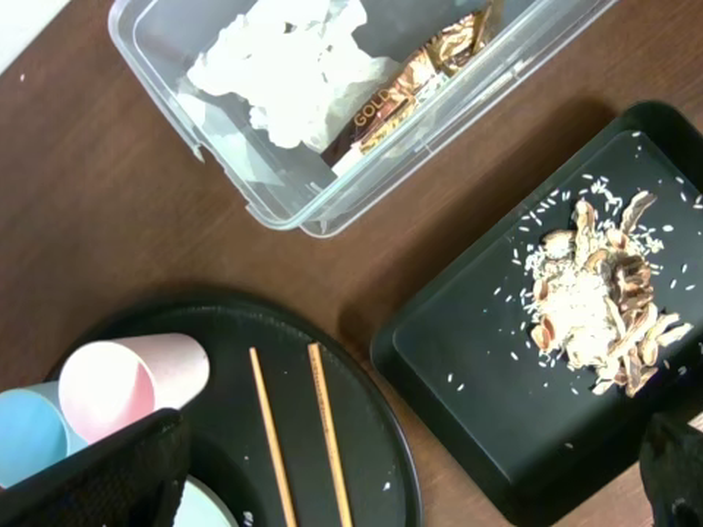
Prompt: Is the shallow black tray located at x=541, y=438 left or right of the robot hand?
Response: Right, that's it.

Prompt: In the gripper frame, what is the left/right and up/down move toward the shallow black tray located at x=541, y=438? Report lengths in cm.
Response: Move the gripper 9.9 cm right and 20.7 cm down.

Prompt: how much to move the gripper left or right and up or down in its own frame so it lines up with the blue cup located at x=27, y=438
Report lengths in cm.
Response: To line the gripper up with the blue cup located at x=27, y=438 in its own frame, it should move 27.9 cm left and 18.6 cm down.

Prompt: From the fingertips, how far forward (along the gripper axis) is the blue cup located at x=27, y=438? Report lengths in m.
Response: The blue cup located at x=27, y=438 is 0.182 m ahead.

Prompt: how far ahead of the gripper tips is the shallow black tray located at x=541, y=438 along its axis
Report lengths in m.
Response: Around 0.207 m to go.

